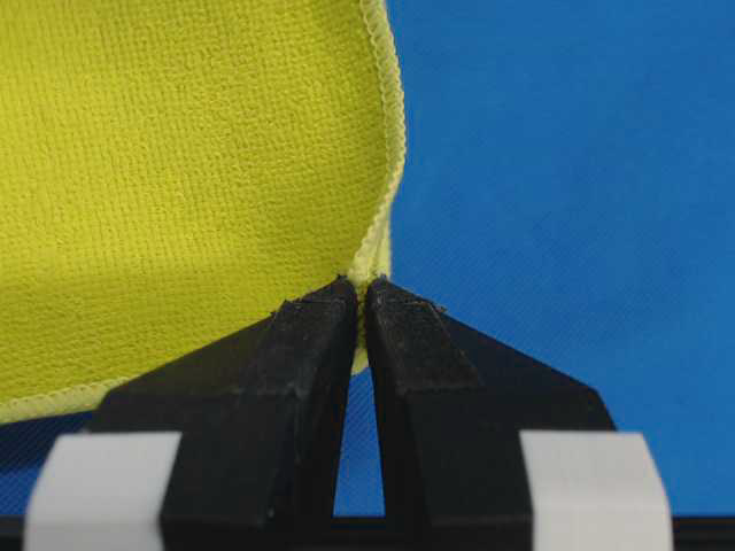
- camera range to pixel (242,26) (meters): 0.179
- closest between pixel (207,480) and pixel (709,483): pixel (207,480)
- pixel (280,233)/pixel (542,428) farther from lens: pixel (280,233)
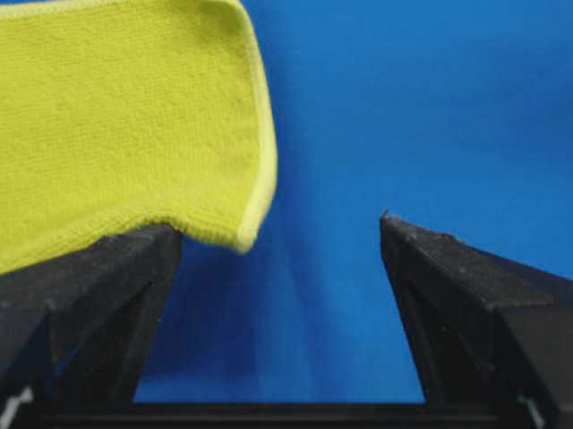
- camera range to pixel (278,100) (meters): 0.236
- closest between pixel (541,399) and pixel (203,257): pixel (541,399)
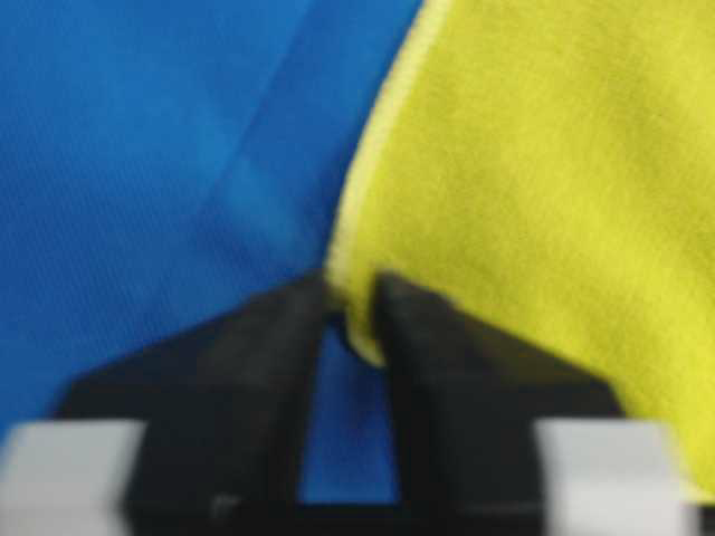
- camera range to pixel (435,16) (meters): 0.175
